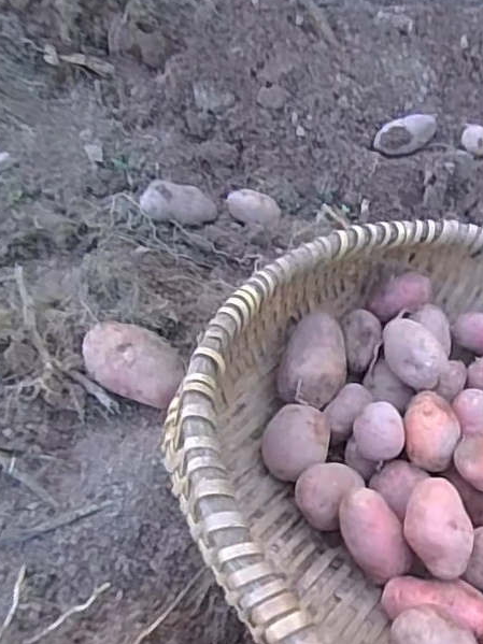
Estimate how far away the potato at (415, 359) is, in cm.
55.9
